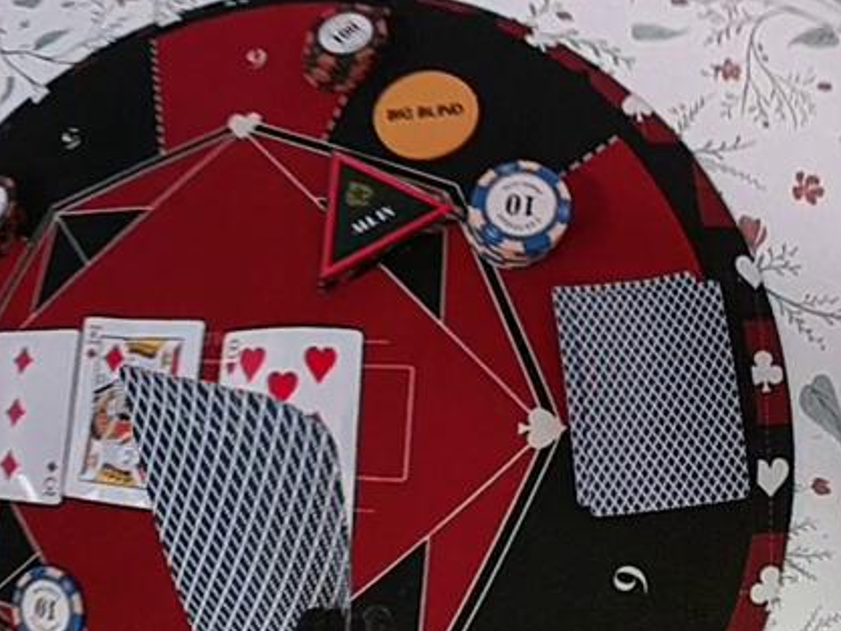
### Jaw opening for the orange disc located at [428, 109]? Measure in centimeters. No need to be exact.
Close to 5 cm.

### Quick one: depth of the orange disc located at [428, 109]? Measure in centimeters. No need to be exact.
31 cm from the camera.

